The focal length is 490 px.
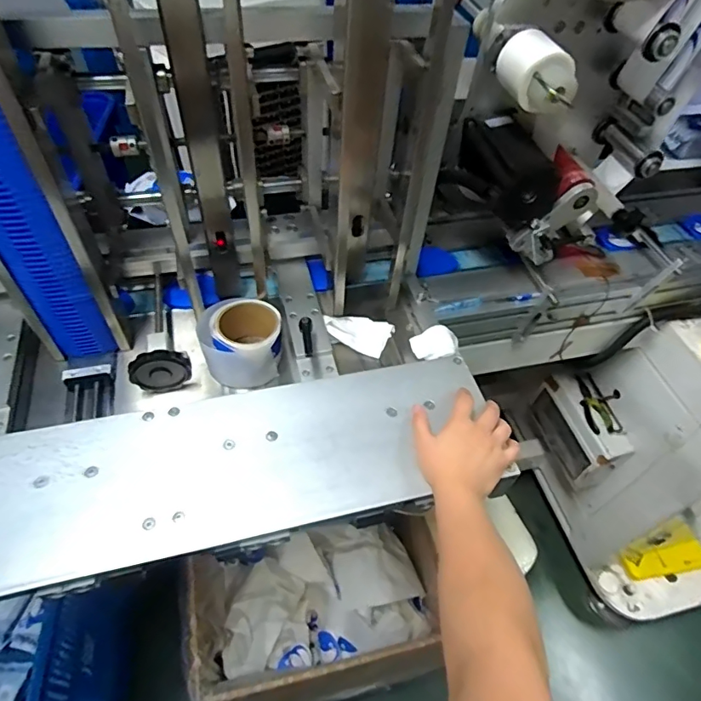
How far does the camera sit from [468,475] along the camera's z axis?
0.52 metres

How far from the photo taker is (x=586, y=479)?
3.673 feet

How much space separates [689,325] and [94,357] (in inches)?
40.48

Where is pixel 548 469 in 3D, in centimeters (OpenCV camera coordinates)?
(55.3, 33.2, 137.1)

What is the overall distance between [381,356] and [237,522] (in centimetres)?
31.0

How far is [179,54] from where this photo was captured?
0.51 metres

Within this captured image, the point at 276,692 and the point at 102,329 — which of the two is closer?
the point at 102,329

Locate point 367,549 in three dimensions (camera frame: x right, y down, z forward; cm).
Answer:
(4.1, 49.0, 120.4)

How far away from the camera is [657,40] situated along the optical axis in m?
0.58

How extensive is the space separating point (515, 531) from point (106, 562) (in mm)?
982

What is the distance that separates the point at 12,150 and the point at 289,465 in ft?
1.38

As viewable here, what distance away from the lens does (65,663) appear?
0.99m

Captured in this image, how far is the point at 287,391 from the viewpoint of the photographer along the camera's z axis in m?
0.62

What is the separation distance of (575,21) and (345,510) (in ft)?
2.30

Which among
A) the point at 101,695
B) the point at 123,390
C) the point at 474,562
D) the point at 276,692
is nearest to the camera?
the point at 474,562

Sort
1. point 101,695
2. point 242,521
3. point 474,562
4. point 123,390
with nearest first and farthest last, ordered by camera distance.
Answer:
point 474,562, point 242,521, point 123,390, point 101,695

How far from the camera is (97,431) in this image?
573mm

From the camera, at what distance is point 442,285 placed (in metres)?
0.83

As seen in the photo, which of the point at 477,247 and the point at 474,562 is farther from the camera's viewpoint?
the point at 477,247

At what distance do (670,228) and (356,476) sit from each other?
0.83 meters

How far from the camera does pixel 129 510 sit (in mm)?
517

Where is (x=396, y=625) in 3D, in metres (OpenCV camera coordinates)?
(0.106, 0.631, 1.124)

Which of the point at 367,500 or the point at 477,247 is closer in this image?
the point at 367,500
